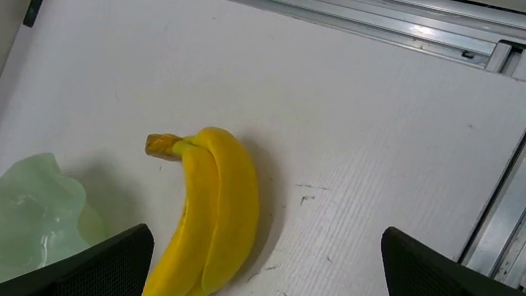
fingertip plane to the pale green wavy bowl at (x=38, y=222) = 7.5 in
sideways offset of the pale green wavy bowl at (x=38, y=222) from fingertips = 11.7 in left
